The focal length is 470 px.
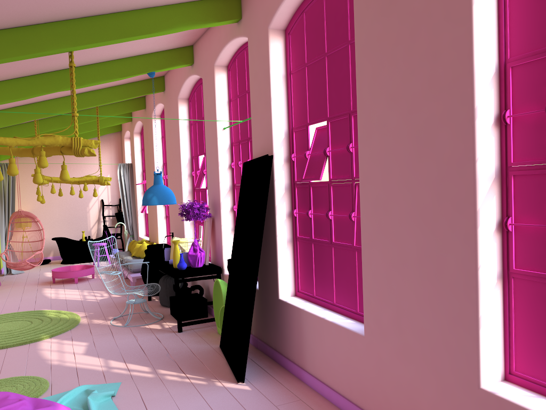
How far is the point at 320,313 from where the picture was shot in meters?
4.35

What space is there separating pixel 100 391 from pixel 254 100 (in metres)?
3.38

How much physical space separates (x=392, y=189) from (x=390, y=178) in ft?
0.27

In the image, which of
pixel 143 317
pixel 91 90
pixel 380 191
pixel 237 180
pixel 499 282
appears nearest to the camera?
pixel 499 282

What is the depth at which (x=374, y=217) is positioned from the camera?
3.45 m

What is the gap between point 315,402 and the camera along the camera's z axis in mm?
4116

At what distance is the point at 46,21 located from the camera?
459 centimetres

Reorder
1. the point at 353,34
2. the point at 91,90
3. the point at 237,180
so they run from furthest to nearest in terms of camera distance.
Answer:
the point at 91,90 > the point at 237,180 > the point at 353,34

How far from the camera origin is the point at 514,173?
2.62 m

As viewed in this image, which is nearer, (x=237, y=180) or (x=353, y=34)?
(x=353, y=34)

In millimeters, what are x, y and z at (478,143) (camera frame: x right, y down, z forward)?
(1131, -367, 2609)

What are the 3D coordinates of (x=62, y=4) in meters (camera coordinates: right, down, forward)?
(-1.90, -1.87, 4.28)

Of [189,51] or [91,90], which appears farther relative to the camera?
[91,90]

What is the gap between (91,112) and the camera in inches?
413

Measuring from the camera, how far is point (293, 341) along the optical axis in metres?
4.75

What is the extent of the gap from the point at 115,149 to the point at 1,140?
10.6 meters

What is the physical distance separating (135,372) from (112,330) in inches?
68.5

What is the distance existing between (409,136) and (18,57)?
12.4 feet

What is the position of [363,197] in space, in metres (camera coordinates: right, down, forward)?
(0.68, -0.10, 3.55)

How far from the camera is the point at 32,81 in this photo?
638cm

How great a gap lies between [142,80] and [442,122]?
7331mm

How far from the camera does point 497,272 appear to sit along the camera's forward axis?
2.70 metres

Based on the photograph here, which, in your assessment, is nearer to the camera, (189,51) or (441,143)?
(441,143)
